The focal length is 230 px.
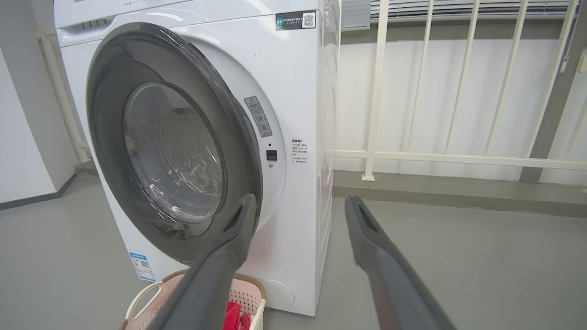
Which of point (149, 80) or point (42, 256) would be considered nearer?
point (149, 80)

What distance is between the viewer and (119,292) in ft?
2.425

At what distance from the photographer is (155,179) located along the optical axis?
59.5 cm

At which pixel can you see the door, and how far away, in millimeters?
[105,114], 493 millimeters

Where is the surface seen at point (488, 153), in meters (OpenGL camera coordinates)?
(1.039, 0.160, -1.165)

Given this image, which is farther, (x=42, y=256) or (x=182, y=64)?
(x=42, y=256)

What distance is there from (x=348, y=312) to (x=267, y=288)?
0.251 meters

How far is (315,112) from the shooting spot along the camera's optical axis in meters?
0.407

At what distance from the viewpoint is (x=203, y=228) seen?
1.761ft

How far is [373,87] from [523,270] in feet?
3.472

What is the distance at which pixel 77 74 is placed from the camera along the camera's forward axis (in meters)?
0.506

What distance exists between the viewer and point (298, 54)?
378mm

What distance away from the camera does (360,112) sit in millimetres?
1334

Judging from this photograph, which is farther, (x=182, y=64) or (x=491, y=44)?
(x=491, y=44)

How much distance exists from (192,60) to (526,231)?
140.0 cm

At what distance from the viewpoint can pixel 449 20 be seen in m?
1.061

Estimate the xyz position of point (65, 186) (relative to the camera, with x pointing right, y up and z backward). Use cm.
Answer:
(-168.8, -1.9, -162.3)

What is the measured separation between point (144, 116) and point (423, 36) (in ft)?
4.500

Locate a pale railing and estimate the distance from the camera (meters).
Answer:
(459, 158), 1.231 meters
